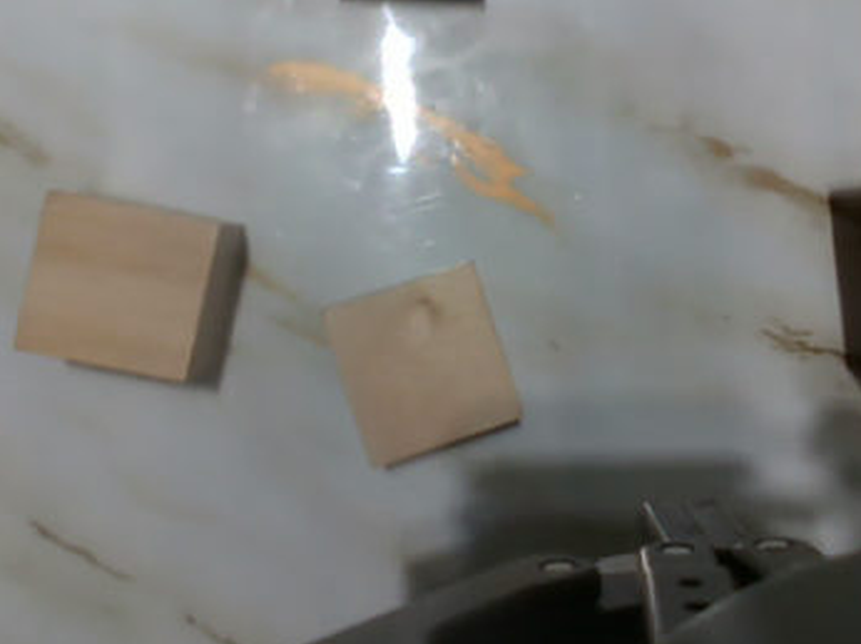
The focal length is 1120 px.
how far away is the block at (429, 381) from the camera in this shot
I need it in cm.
33.5 centimetres
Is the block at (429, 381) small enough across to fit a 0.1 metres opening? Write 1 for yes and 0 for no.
1
